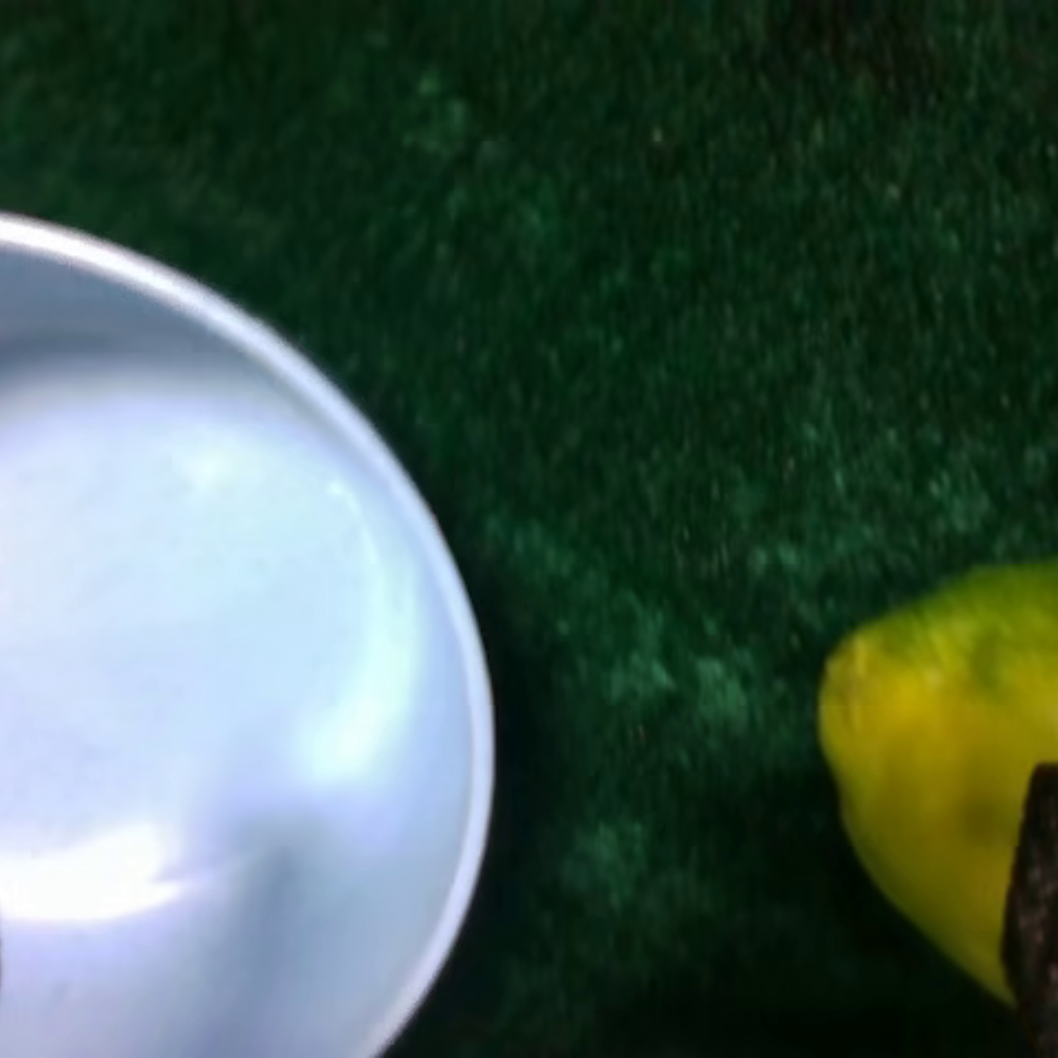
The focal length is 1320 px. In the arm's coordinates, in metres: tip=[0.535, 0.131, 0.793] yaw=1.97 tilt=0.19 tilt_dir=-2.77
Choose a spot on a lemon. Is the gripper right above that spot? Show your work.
Lemon: at (1019, 666)
Where the gripper would land: (489, 765)
Offset right in the picture ≈ 0.061 m
Offset up in the picture ≈ 0.009 m
Picture right, in the arm's axes = (cos(yaw), sin(yaw)) = (cos(1.97), sin(1.97)) = (-0.389, 0.921)
Picture up, in the arm's axes = (-sin(yaw), cos(yaw)) = (-0.921, -0.389)
Move = offset right × picture right + offset up × picture up = 0.061 × (-0.389, 0.921) + 0.009 × (-0.921, -0.389) = (-0.032, 0.053) m
Goal = tip + move = (0.535, 0.131) + (-0.032, 0.053) = (0.503, 0.184) m
Distance to move = √((-0.032)² + 0.053²) = 0.062 m
Lined up (within 0.02 m)? 0.062 ≥ 0.02, so no
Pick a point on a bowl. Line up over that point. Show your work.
Bowl: at (93, 567)
Where the gripper would land: (489, 765)
Offset right in the picture ≈ -0.054 m
Offset up in the picture ≈ 0.014 m
Picture right, in the arm's axes = (cos(yaw), sin(yaw)) = (cos(1.97), sin(1.97)) = (-0.389, 0.921)
Picture up, in the arm's axes = (-sin(yaw), cos(yaw)) = (-0.921, -0.389)
Move = offset right × picture right + offset up × picture up = -0.054 × (-0.389, 0.921) + 0.014 × (-0.921, -0.389) = (0.008, -0.055) m
Goal = tip + move = (0.535, 0.131) + (0.008, -0.055) = (0.543, 0.076) m
Distance to move = √(0.008² + (-0.055)²) = 0.056 m
Lined up to begin with (within 0.02 m)? 0.056 ≥ 0.02, so no
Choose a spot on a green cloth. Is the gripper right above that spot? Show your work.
Green cloth: at (741, 314)
Where the gripper would land: (489, 765)
Offset right in the picture ≈ 0.036 m
Offset up in the picture ≈ 0.048 m
Picture right, in the arm's axes = (cos(yaw), sin(yaw)) = (cos(1.97), sin(1.97)) = (-0.389, 0.921)
Picture up, in the arm's axes = (-sin(yaw), cos(yaw)) = (-0.921, -0.389)
Move = offset right × picture right + offset up × picture up = 0.036 × (-0.389, 0.921) + 0.048 × (-0.921, -0.389) = (-0.058, 0.014) m
Goal = tip + move = (0.535, 0.131) + (-0.058, 0.014) = (0.477, 0.145) m
Distance to move = √((-0.058)² + 0.014²) = 0.060 m
Lined up (within 0.02 m)? 0.060 ≥ 0.02, so no
